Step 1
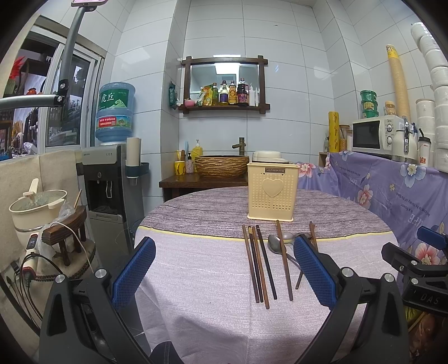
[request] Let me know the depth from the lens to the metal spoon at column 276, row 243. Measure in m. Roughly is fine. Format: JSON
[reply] {"estimate_m": 0.32}
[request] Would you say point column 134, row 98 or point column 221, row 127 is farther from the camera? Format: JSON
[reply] {"estimate": "point column 221, row 127"}
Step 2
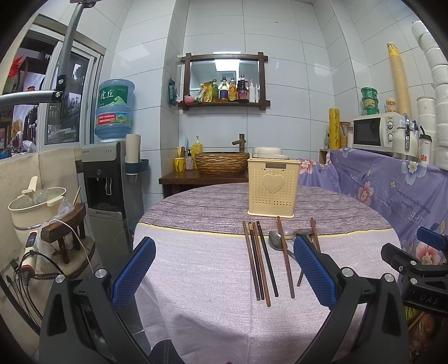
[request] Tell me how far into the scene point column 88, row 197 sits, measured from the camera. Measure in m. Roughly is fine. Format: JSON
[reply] {"estimate_m": 0.86}
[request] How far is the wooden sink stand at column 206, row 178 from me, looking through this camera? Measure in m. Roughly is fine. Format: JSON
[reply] {"estimate_m": 1.04}
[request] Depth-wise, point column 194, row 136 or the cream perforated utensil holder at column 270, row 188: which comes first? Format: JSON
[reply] {"estimate": "cream perforated utensil holder at column 270, row 188"}
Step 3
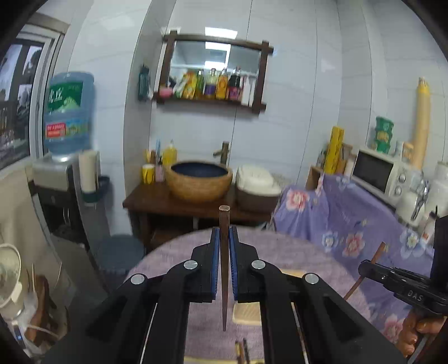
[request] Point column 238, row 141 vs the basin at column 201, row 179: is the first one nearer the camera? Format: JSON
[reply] {"estimate": false}
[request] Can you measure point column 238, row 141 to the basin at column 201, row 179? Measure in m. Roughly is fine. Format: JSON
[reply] {"estimate_m": 0.52}
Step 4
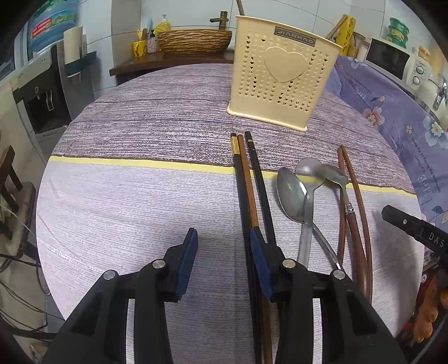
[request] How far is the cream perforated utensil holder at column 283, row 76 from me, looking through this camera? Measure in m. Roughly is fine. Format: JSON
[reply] {"estimate_m": 0.18}
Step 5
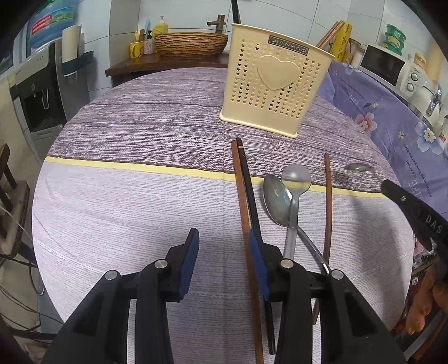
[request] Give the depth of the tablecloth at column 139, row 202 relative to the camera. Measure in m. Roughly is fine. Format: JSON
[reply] {"estimate_m": 0.15}
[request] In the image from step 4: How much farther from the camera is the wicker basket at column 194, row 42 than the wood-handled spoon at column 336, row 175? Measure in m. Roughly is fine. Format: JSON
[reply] {"estimate_m": 0.36}
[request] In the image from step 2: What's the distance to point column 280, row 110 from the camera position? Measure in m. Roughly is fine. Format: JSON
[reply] {"estimate_m": 1.34}
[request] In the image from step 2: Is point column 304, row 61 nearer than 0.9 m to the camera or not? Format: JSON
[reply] {"estimate": false}
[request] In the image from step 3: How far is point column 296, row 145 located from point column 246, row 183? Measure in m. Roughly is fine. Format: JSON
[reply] {"estimate_m": 0.70}
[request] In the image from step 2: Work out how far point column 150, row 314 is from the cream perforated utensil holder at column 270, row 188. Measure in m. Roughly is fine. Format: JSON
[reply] {"estimate_m": 0.39}
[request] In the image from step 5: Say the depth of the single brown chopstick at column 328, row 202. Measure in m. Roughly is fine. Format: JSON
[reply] {"estimate_m": 0.18}
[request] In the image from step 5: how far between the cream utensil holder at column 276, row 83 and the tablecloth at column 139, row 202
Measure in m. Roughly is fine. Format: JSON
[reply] {"estimate_m": 0.22}
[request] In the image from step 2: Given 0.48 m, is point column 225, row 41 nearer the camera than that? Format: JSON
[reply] {"estimate": false}
